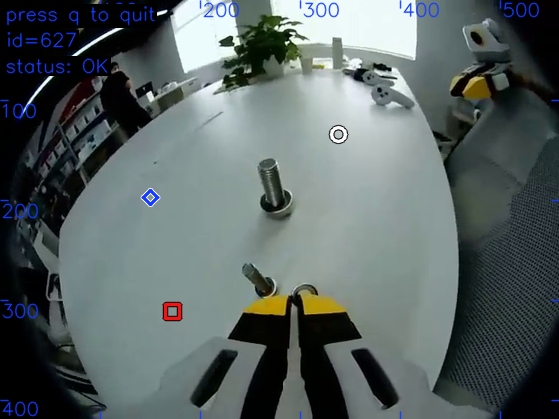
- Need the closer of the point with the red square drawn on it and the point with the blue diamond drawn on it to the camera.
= point with the red square drawn on it
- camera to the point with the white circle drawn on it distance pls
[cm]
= 31.3
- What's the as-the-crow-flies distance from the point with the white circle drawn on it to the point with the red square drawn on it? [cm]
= 37.2
